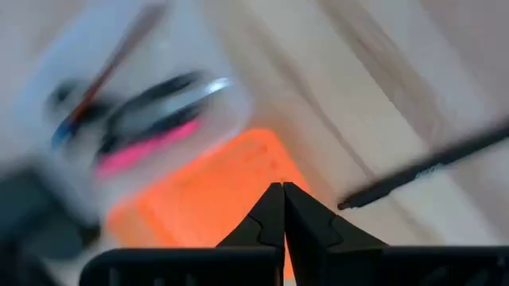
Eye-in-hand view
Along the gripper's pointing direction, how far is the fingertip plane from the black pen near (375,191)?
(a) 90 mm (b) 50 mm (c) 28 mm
a
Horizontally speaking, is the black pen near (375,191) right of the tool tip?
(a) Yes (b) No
a
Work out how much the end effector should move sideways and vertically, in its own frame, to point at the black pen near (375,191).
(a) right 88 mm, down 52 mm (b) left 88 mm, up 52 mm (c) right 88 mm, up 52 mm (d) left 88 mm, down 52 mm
a
